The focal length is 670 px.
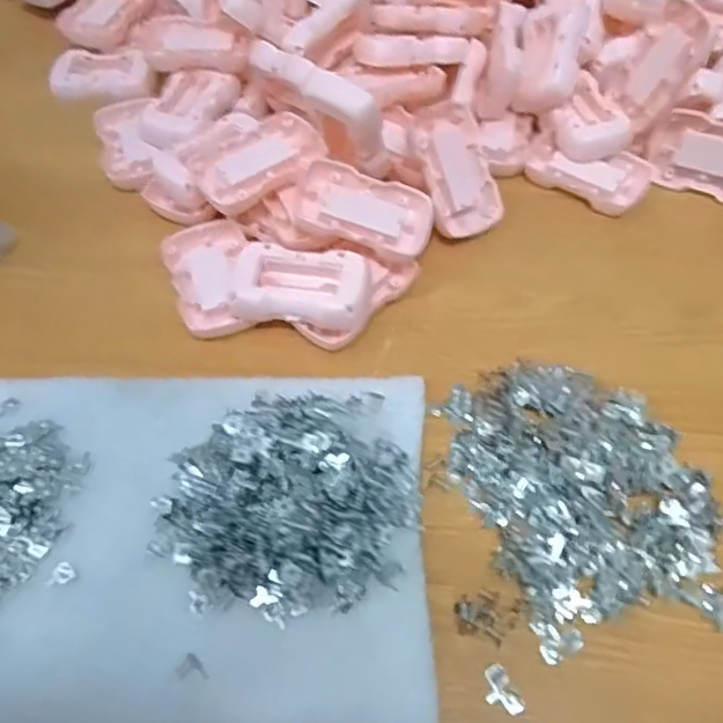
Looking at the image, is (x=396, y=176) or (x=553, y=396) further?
(x=396, y=176)

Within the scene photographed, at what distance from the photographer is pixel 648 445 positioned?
1.205ft

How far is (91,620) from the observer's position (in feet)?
1.097

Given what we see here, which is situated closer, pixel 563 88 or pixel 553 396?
pixel 553 396

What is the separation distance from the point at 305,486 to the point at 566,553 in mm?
137

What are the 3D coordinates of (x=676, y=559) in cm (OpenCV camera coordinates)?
(16.1, 10.1, 33.8)

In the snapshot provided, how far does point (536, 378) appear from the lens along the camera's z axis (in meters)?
0.398

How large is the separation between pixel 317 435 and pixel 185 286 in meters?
0.149

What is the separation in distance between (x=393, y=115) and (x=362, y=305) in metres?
0.184

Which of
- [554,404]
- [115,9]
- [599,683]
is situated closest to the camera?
[599,683]

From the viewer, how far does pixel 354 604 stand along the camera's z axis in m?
0.327

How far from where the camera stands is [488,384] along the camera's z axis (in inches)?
15.73

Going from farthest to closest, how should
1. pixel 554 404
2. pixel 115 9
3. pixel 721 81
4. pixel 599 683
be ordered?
pixel 115 9 > pixel 721 81 > pixel 554 404 > pixel 599 683

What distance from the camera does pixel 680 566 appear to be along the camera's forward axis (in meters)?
0.337

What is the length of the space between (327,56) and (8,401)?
0.351m

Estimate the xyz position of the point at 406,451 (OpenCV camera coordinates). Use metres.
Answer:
(0.025, 0.050, 0.371)

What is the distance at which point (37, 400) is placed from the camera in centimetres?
41.0

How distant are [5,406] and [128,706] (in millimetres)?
192

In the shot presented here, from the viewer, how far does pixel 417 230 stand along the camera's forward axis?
1.463 ft

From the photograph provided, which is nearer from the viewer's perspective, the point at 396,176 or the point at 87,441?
the point at 87,441

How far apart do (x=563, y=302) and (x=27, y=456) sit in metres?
0.344

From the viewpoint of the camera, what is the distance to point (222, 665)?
31.8cm

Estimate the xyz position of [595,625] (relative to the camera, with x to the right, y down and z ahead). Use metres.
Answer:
(0.116, 0.131, 0.329)
